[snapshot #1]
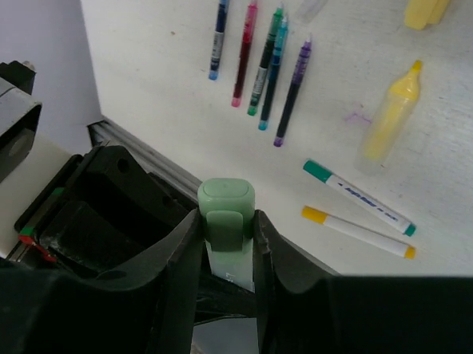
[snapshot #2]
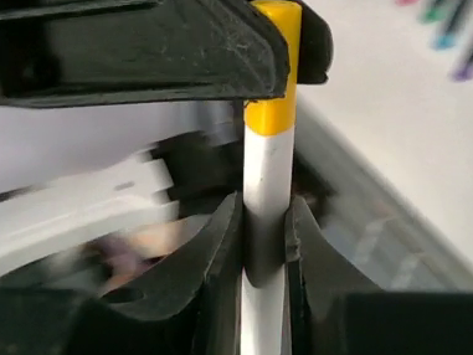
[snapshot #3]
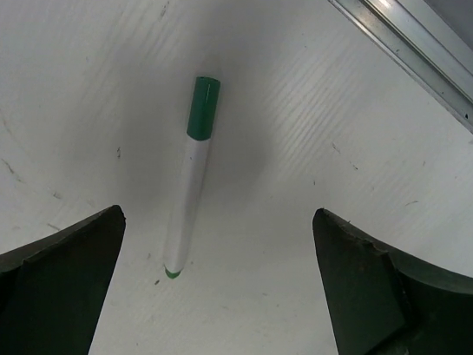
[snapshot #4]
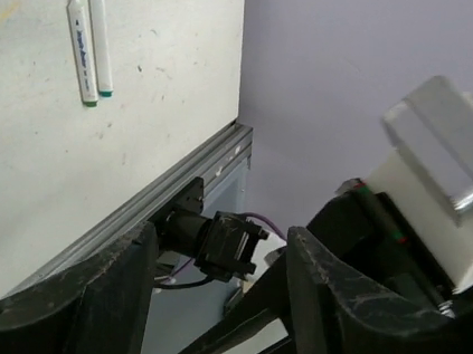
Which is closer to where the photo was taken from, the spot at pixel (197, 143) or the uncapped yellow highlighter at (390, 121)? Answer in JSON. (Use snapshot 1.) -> {"estimate": "uncapped yellow highlighter at (390, 121)"}
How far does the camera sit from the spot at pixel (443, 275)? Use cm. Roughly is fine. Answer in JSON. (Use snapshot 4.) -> {"estimate_cm": 17}
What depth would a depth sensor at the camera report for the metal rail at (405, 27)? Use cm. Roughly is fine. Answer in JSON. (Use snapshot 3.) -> {"estimate_cm": 18}
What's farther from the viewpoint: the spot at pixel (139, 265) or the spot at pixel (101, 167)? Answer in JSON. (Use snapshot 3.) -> {"estimate": "spot at pixel (139, 265)"}
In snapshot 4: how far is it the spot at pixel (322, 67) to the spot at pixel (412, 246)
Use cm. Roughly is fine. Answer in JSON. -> {"estimate_cm": 59}
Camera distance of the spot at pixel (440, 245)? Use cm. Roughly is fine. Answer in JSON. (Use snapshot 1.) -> {"estimate_cm": 27}
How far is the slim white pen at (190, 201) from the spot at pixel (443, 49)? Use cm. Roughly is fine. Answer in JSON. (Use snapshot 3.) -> {"estimate_cm": 16}
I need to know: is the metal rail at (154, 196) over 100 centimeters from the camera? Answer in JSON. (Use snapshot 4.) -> {"estimate": false}
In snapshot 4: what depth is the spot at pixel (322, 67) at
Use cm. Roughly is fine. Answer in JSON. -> {"estimate_cm": 73}
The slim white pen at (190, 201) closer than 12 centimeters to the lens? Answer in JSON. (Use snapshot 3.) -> {"estimate": false}
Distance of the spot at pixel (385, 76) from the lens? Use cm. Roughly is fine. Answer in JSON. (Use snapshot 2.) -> {"estimate_cm": 37}
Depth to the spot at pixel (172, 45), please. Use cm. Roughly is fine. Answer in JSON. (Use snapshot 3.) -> {"estimate_cm": 16}
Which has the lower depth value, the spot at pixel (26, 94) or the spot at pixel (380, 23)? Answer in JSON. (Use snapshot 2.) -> {"estimate": "spot at pixel (26, 94)"}
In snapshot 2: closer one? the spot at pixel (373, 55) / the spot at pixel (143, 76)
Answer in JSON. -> {"estimate": "spot at pixel (143, 76)"}
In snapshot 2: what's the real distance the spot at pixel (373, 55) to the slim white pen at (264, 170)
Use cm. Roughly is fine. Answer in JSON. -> {"estimate_cm": 29}
